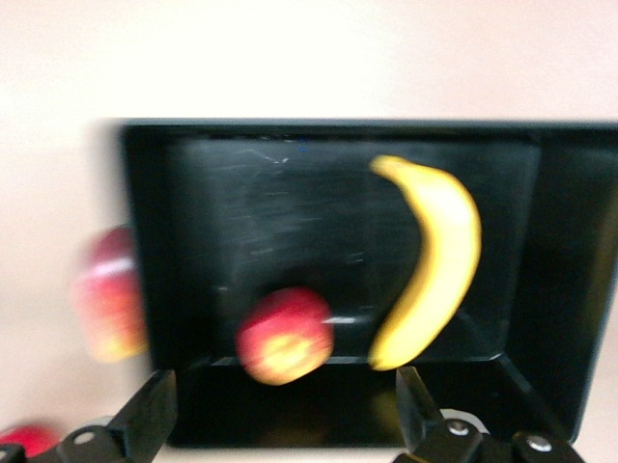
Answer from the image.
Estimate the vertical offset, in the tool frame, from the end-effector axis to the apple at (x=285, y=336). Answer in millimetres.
28 mm down.
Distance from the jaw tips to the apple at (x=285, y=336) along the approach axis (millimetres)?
Roughly 128 mm.
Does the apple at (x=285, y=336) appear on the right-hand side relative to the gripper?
no
